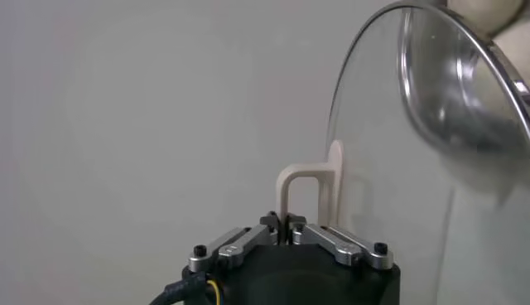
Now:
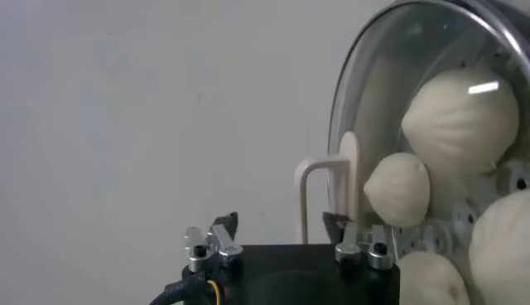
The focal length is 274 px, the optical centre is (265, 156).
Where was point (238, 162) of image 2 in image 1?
[279, 32]
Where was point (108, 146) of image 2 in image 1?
[140, 11]
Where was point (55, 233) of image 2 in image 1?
[88, 104]
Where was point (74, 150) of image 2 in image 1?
[103, 15]
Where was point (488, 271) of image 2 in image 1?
out of view
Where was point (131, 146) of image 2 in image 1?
[165, 12]
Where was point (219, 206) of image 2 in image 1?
[257, 79]
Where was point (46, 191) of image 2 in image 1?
[76, 60]
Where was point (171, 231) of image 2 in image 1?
[206, 104]
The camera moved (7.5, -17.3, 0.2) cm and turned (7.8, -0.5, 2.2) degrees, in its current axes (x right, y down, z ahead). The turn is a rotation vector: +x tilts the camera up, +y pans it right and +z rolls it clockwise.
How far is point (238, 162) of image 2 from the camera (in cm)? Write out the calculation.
In image 1: (279, 32)
Lens distortion: small
Without the rotation = (279, 32) rotated by (-7.8, 0.5, -2.2) degrees = (277, 74)
Shift in y = 74 - 162 = -88 px
Pixels from centre = 74 - 156 = -82 px
Depth = (focal length × move down - pixels from centre × move ahead) / shift = (274 × (-17.3) - (-82) × 0.2) / (-88) = (-4740.2 - (-16.4)) / (-88) = -4723.8 / (-88) = 53.7 cm
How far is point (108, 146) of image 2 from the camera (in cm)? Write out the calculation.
In image 1: (140, 11)
Lens distortion: small
Without the rotation = (140, 11) rotated by (-7.8, 0.5, -2.2) degrees = (146, 61)
Shift in y = 61 - 146 = -85 px
Pixels from centre = 61 - 156 = -95 px
Depth = (focal length × move down - pixels from centre × move ahead) / shift = (274 × (-17.3) - (-95) × 0.2) / (-85) = (-4740.2 - (-19)) / (-85) = -4721.2 / (-85) = 55.5 cm
